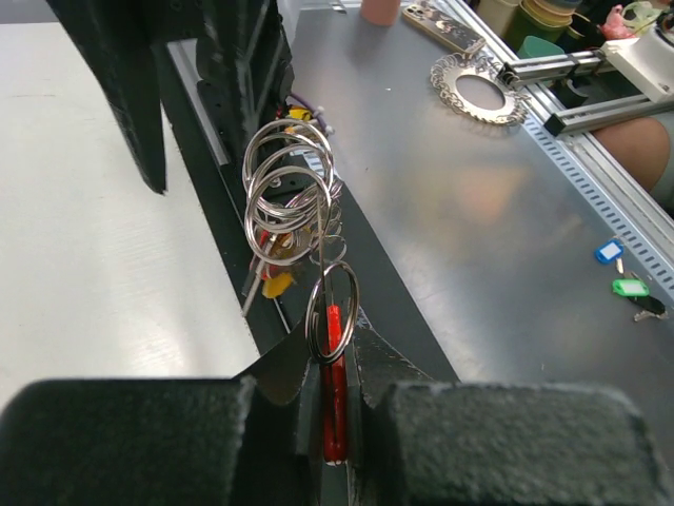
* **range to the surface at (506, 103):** 26 in
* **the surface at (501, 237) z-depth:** 20 in
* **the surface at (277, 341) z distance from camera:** 15 in
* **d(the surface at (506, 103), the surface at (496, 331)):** 16 in
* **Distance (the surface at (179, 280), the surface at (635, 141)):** 29 in
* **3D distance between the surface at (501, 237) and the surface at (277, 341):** 12 in
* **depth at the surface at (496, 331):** 17 in
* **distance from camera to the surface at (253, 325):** 15 in
